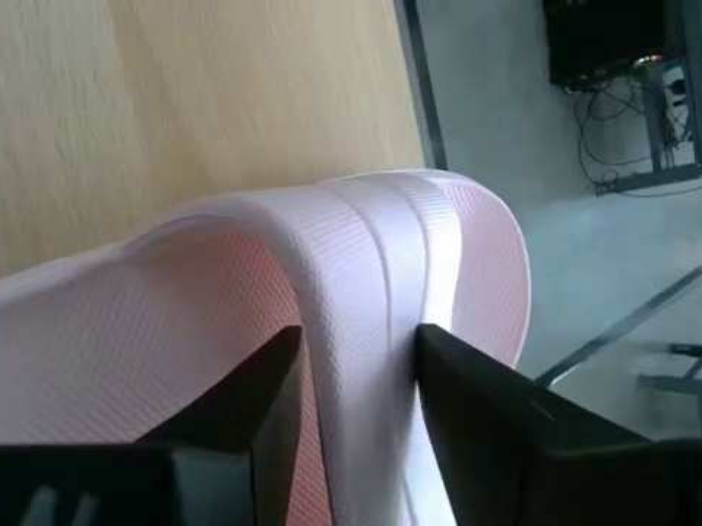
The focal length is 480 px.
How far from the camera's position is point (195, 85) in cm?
12.4

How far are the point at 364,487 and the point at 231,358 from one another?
0.05 metres

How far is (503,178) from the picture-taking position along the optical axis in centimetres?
208.9

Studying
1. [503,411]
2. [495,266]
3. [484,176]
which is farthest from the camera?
[484,176]

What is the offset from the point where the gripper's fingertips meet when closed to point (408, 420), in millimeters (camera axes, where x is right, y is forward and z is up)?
(10, 0, -18)

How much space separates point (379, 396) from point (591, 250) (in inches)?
107.54

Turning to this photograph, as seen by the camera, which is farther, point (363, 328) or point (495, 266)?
point (495, 266)

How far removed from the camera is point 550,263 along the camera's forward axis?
2266 mm

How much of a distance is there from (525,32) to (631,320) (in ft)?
5.50

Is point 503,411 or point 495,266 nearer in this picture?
point 503,411

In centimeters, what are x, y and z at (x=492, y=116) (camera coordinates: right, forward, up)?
(60.2, 206.7, 63.2)

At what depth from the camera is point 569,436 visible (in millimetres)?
61

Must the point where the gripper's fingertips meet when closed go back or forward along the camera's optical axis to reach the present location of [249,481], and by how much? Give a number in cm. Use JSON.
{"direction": "back", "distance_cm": 5.5}

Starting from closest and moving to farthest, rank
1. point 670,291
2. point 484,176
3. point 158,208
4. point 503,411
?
point 503,411, point 158,208, point 484,176, point 670,291

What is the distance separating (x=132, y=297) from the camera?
0.408 ft

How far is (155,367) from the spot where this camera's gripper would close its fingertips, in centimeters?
6.1

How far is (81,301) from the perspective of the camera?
0.390 feet

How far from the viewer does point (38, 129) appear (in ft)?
0.33

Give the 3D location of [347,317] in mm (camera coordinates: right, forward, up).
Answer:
(-1, 97, -11)

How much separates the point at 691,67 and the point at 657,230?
46.39 inches

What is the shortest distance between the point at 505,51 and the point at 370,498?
2399 millimetres

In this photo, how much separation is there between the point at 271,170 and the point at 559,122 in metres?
2.63

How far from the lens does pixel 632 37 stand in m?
2.23

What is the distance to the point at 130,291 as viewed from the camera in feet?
0.41

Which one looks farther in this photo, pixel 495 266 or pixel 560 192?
pixel 560 192

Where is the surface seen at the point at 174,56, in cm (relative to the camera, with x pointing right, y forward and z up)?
(-4.6, 12.1, 5.4)

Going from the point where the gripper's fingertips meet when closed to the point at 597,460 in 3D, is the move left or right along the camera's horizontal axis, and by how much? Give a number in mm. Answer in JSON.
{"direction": "right", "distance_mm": 22}
